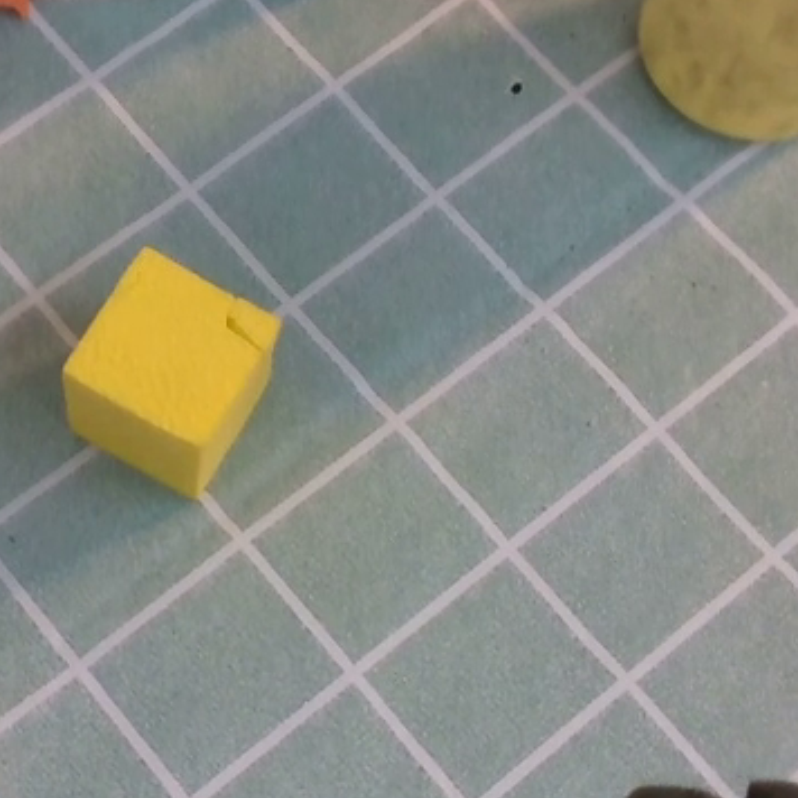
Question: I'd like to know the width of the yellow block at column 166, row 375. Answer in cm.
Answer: I'd say 4.2 centimeters.

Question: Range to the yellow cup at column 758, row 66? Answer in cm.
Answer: Depth: 33.3 centimeters.

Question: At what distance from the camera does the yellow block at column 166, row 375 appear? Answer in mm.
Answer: 300 millimeters or so.

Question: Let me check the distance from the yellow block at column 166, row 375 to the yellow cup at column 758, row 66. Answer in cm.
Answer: Roughly 16.6 centimeters.

